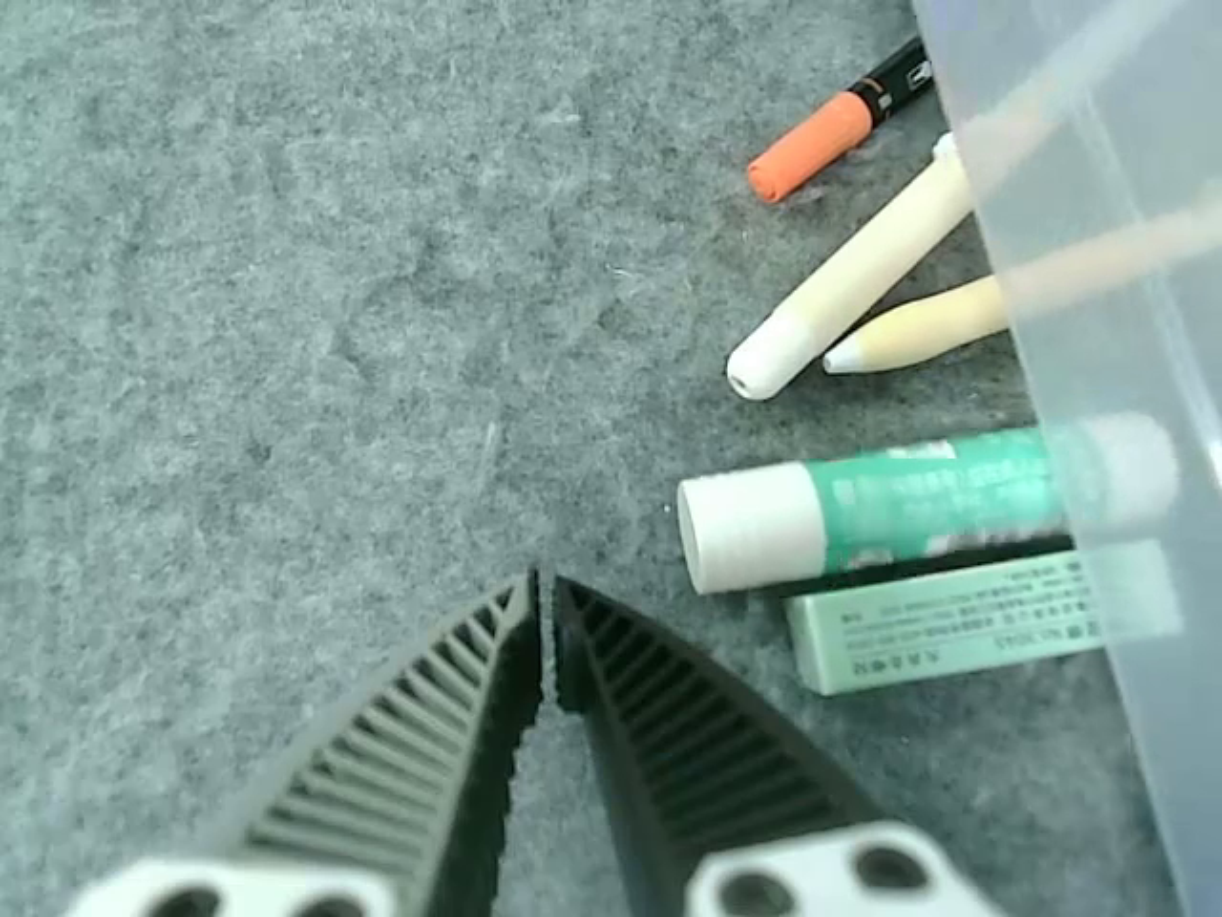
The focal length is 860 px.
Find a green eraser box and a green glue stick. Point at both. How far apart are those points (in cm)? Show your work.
Green eraser box: pixel (944, 623), depth ≈ 13.5 cm
Green glue stick: pixel (860, 516), depth ≈ 13.8 cm
Gap in the image plane ≈ 2.0 cm
Depth gap = 13.8 − 13.5 = 0.3 cm
Straight-line distance = √(gap in the image plane² + depth gap²) = √(2.0² + 0.3²) = 2.0 cm
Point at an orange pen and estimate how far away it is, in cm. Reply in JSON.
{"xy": [825, 140], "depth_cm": 16.8}
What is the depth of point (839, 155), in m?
0.172
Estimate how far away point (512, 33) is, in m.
0.187
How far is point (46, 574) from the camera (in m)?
0.158
